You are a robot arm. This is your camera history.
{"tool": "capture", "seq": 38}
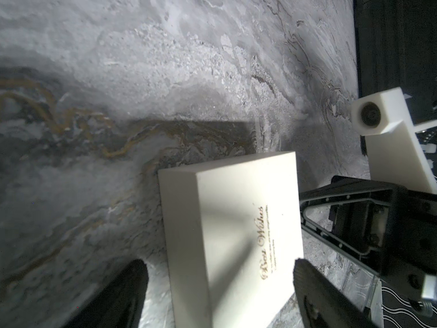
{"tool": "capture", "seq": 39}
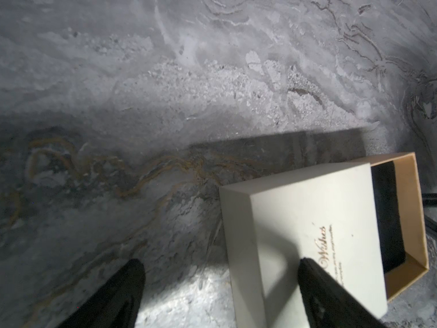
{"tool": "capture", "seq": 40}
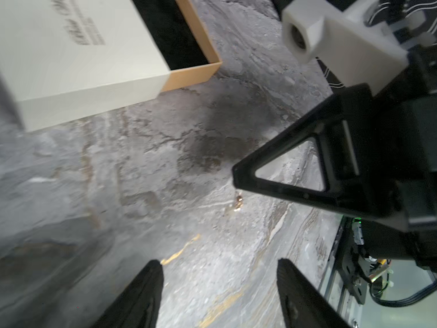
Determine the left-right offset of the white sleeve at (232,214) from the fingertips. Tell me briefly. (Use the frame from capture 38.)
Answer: 6 millimetres to the right or so.
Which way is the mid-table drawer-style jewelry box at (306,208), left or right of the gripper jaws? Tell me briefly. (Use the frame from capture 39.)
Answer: Pretty sure it's right.
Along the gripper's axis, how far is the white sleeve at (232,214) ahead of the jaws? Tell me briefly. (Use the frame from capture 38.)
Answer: 11 millimetres in the pointing direction.
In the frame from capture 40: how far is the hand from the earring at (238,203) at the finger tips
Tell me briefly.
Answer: Distance is 106 millimetres.
